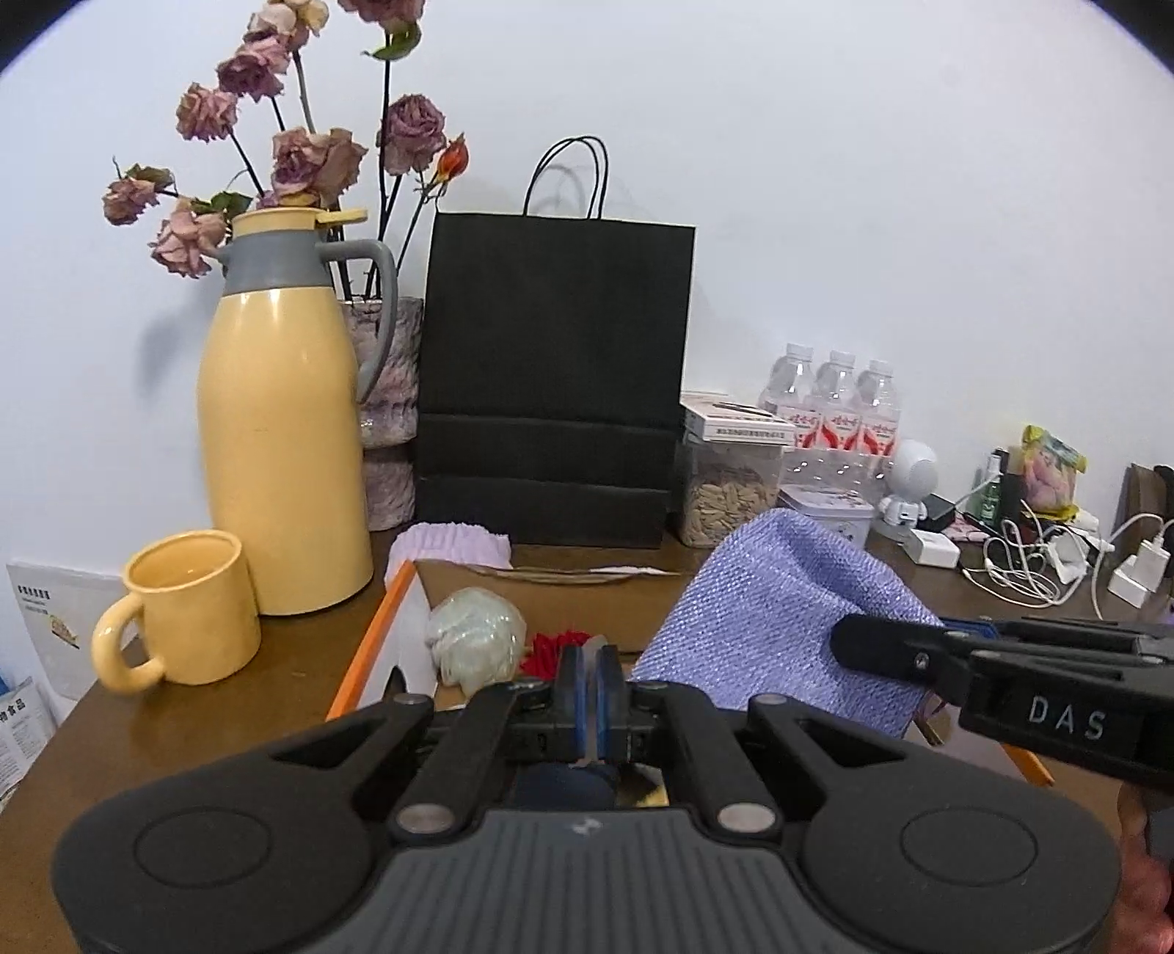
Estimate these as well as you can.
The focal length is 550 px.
> Do you know how wide the black paper bag at (x=551, y=381) is?
Roughly 251 millimetres
> Can you see whether the black paper bag at (x=551, y=381) or the yellow thermos at (x=282, y=455) is farther from the camera?
The black paper bag
> Where along the depth axis is the orange cardboard box at (x=370, y=646), counting from the camera?
Roughly 251 millimetres
